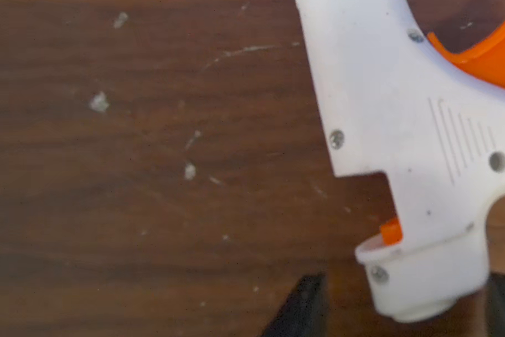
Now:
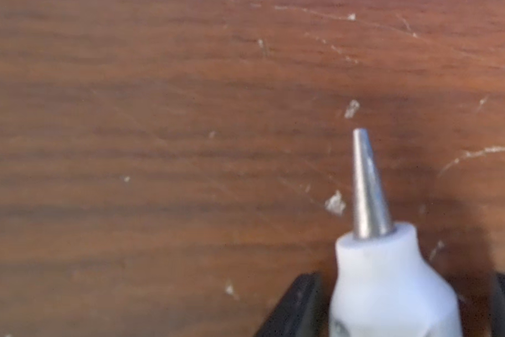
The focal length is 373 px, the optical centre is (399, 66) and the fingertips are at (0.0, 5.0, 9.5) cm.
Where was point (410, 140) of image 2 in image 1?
[174, 44]
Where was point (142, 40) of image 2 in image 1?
out of view
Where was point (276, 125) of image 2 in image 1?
[48, 38]
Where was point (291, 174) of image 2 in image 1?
[59, 79]
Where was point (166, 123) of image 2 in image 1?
out of view
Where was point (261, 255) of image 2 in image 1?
[26, 153]
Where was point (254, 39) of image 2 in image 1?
out of view
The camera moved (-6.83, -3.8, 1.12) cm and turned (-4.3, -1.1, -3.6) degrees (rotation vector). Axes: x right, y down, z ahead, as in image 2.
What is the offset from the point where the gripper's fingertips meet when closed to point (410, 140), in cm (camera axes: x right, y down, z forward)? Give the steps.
Match in image 1: (174, 44)
Lens distortion: small
Without the rotation = (174, 44) rotated by (4.3, 1.1, 3.6) degrees = (184, 2)
Shift in x = 184 - 410 = -226 px
Pixels from centre = 184 - 399 = -215 px
Depth = (focal length * move right - pixels from centre * move ahead) / shift = (373 * (-6.83) - (-215) * 1.12) / (-226) = (-2547.59 - (-240.8)) / (-226) = -2306.79 / (-226) = 10.2 cm
Right of the camera = (x - centre x) * depth / focal length = (410 - 399) * 10.2 / 373 = 0.3 cm
Down from the camera = (y - centre y) * depth / focal length = (140 - 66) * 10.2 / 373 = 2.0 cm
From the fingertips = (right, down, depth) - fingertips = (0.3, 2.0, 10.2) - (0.0, 5.0, 9.5) = (0.3, -3.0, 0.7) cm
If I closed now, would that point be between the fingertips? no
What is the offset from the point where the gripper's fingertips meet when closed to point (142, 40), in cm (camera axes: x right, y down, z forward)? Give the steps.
Match in image 1: out of view, so can't triangulate
Depth by eye ~ 10.1 cm
Right of the camera = (x - centre x) * depth / focal length = (142 - 399) * 10.1 / 373 = -7.0 cm
Down from the camera = (y - centre y) * depth / focal length = (40 - 66) * 10.1 / 373 = -0.7 cm
From the fingertips = (right, down, depth) - fingertips = (-7.0, -0.7, 10.1) - (0.0, 5.0, 9.5) = (-7.0, -5.7, 0.6) cm
If I closed now, would that point be between the fingertips? no
